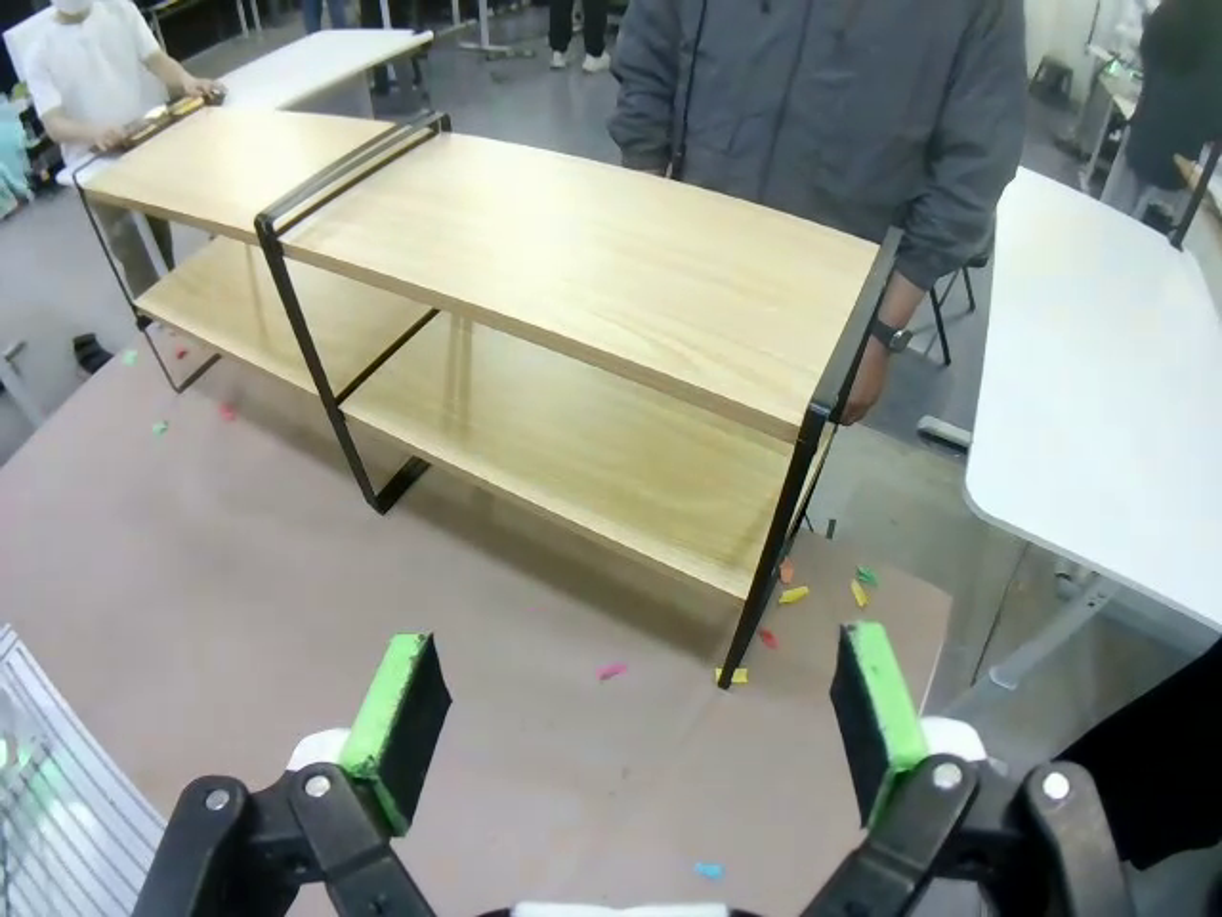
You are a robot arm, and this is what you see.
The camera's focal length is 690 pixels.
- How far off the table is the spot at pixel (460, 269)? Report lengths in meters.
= 0.342
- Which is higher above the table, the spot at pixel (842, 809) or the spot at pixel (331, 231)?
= spot at pixel (331, 231)
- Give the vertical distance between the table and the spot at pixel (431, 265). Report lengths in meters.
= 0.341
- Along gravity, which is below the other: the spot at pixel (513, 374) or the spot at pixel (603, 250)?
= spot at pixel (513, 374)
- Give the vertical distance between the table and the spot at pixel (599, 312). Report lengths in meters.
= 0.342
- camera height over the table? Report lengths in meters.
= 0.590
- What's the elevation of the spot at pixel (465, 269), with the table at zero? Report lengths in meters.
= 0.342
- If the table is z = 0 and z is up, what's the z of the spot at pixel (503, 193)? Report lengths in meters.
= 0.341
